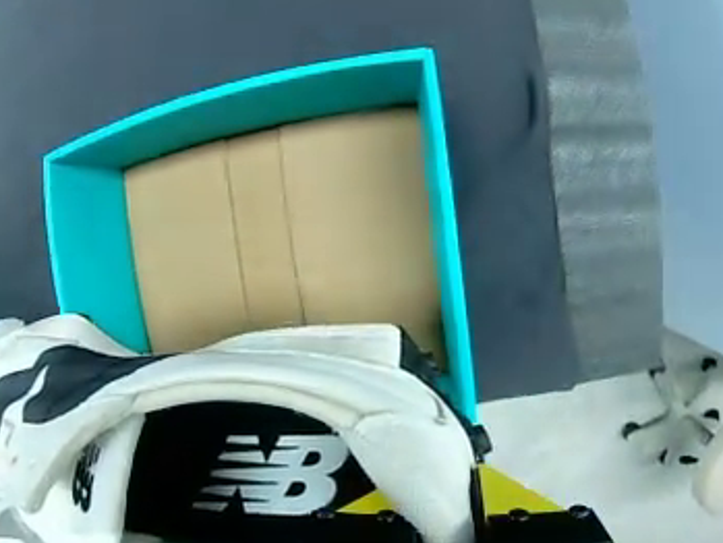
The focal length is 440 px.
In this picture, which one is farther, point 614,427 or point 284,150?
point 614,427

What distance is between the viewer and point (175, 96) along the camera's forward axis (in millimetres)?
454

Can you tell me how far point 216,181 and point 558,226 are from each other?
371mm

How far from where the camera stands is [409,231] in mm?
438

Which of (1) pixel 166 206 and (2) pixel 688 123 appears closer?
(1) pixel 166 206

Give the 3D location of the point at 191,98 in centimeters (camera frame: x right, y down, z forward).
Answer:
(-14.1, -13.7, 31.4)

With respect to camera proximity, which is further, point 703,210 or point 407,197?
point 703,210

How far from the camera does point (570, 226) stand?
426mm

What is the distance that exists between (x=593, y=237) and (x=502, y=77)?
0.200m

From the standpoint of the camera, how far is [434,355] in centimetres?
45.0

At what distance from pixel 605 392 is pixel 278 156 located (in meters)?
1.245

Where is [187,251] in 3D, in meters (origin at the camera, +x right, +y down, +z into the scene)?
(-0.199, -0.024, 0.470)

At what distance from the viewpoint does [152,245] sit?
0.474 meters

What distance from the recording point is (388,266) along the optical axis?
0.445 meters

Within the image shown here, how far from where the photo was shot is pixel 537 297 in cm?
43.9

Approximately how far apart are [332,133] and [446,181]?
0.595 ft

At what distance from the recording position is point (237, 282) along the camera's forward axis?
18.37 inches

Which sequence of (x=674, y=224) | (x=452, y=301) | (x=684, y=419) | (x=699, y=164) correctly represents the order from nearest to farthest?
(x=452, y=301), (x=699, y=164), (x=674, y=224), (x=684, y=419)

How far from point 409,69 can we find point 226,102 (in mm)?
148

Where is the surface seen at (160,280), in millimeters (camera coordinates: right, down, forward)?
(-238, 7, 478)

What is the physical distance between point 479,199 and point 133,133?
346 millimetres

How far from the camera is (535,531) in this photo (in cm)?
7.4

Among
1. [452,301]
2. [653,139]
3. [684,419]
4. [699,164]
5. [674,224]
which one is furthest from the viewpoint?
[684,419]
